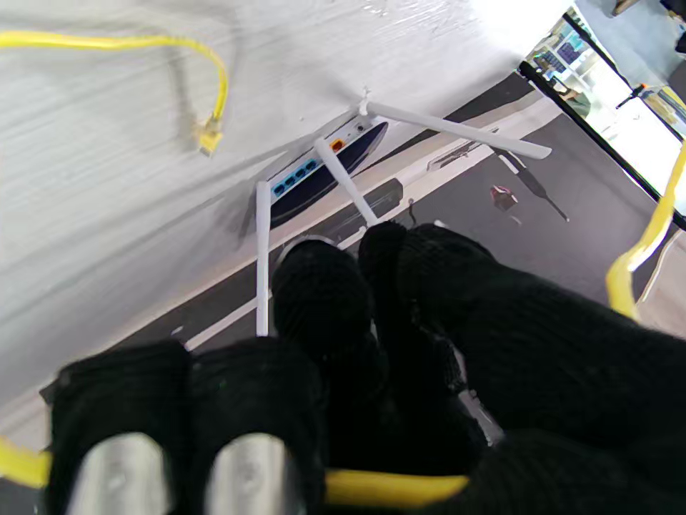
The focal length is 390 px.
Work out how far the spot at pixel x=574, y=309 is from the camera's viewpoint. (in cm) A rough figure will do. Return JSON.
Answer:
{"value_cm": 6}
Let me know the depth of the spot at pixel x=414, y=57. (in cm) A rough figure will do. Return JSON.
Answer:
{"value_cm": 43}
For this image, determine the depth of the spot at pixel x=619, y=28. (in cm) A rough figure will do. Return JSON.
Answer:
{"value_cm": 140}
